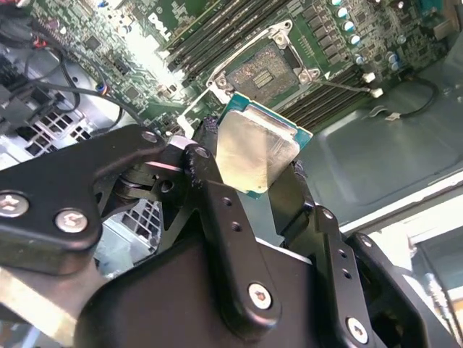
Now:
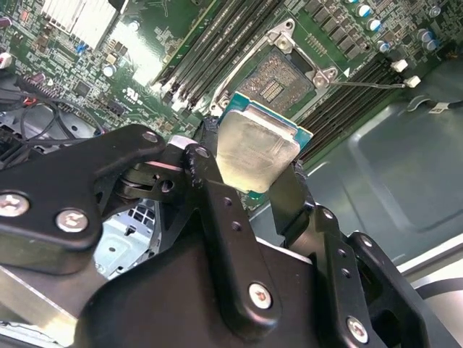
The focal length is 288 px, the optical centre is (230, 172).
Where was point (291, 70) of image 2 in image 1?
[282, 64]
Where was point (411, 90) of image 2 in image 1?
[375, 100]
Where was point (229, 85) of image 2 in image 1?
[228, 66]
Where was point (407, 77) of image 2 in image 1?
[373, 88]
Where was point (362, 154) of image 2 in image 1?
[329, 148]
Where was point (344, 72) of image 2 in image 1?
[325, 75]
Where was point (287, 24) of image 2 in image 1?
[286, 24]
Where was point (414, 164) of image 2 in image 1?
[367, 156]
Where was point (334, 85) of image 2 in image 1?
[315, 83]
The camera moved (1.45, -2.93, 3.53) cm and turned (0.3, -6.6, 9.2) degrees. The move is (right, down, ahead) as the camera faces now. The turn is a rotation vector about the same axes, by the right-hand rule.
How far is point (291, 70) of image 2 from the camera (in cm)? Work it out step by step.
Same point in image 1: (282, 64)
Lens distortion: small
With the camera's turn undone = (282, 64) rotated by (-0.3, 6.6, -9.2) degrees = (298, 53)
Parallax in y = 53 − 70 = -17 px
Pixels from centre = 53 − 172 = -119 px
Depth = (focal length × move down − pixels from centre × move ahead) ÷ parallax = (288 × (-2.93) − (-119) × 3.53) ÷ (-17) = (-843.84 − (-420.07)) ÷ (-17) = -423.77 ÷ (-17) = 24.9 cm
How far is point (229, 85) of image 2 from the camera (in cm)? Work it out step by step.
Same point in image 1: (228, 66)
Lens distortion: small
With the camera's turn undone = (228, 66) rotated by (-0.3, 6.6, -9.2) degrees = (244, 66)
Parallax in y = 66 − 85 = -19 px
Pixels from centre = 66 − 172 = -106 px
Depth = (focal length × move down − pixels from centre × move ahead) ÷ parallax = (288 × (-2.93) − (-106) × 3.53) ÷ (-19) = (-843.84 − (-374.18)) ÷ (-19) = -469.66 ÷ (-19) = 24.7 cm
